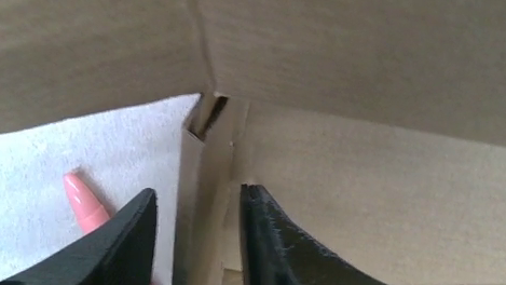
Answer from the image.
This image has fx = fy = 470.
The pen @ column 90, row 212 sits 5 centimeters from the gripper's fingertips.
